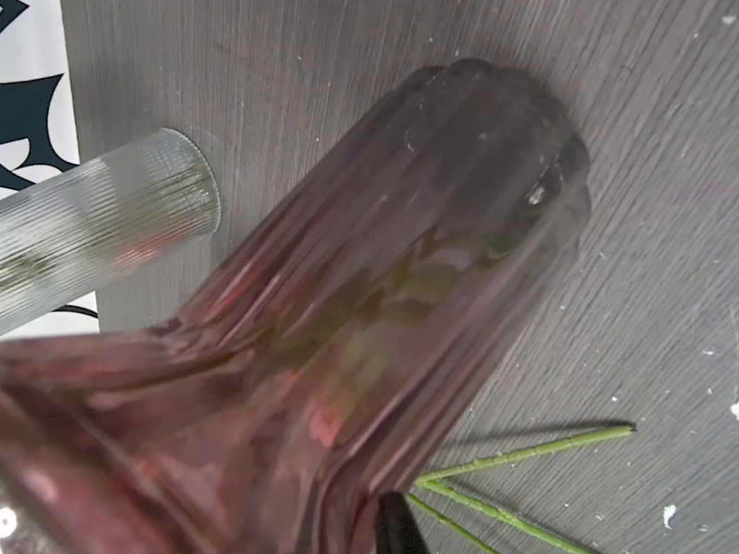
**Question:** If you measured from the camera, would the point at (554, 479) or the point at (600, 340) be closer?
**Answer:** the point at (600, 340)

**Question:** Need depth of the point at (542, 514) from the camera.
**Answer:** ~32.7 centimetres

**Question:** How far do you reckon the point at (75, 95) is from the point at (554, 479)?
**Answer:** ~47.9 centimetres

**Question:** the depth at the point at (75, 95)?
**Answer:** ~43.0 centimetres

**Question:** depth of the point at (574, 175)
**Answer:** ~20.9 centimetres

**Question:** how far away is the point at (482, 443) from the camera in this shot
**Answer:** ~32.9 centimetres

